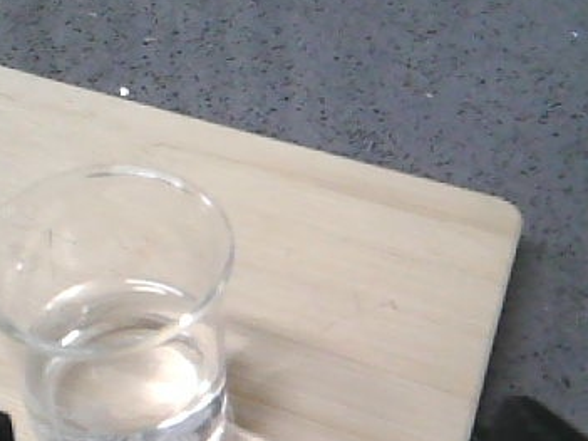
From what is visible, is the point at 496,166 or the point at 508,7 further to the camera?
the point at 508,7

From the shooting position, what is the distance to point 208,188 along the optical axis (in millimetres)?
253

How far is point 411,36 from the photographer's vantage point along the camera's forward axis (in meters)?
0.36

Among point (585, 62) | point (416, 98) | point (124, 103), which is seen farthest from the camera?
point (585, 62)

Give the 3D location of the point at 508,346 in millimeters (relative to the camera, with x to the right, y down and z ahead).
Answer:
(61, 36, 238)

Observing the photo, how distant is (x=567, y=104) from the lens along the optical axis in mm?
324

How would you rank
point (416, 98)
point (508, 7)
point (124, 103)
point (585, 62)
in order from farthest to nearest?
point (508, 7) → point (585, 62) → point (416, 98) → point (124, 103)

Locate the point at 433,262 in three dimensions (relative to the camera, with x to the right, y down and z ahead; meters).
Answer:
(0.039, 0.012, 0.234)

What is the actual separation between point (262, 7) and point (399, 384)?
8.60 inches

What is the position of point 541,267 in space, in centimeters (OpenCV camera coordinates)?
(7.7, 1.5, 26.1)

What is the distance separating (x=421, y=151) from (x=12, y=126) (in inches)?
5.64

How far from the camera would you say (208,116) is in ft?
1.02

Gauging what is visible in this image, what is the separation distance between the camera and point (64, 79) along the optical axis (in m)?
0.33

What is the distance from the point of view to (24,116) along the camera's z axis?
0.28 meters

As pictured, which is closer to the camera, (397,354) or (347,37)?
(397,354)

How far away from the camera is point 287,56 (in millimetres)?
343

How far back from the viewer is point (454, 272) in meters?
0.23

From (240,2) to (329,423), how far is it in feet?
0.76

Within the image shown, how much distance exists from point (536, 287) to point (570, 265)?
0.02m

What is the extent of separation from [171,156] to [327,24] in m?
0.13

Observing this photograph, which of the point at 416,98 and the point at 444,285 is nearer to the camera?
the point at 444,285

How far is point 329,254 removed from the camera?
235 mm

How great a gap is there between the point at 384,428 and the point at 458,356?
0.03 metres
